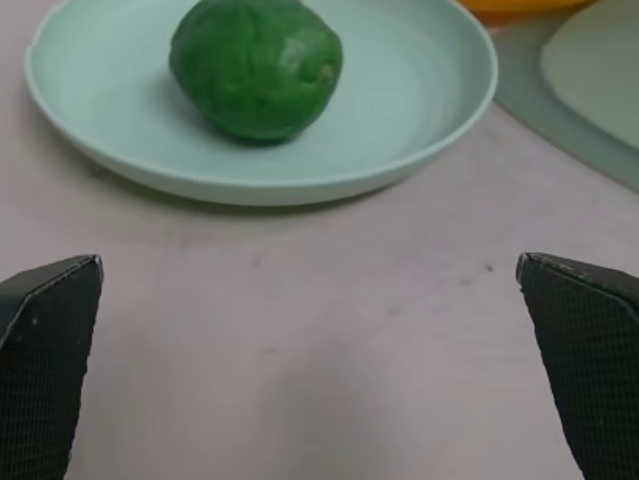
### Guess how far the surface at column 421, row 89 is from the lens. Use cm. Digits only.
25

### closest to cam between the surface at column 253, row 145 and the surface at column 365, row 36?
surface at column 253, row 145

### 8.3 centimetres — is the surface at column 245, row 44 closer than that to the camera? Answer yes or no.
no

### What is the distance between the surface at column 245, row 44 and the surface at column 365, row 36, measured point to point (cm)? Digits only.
10

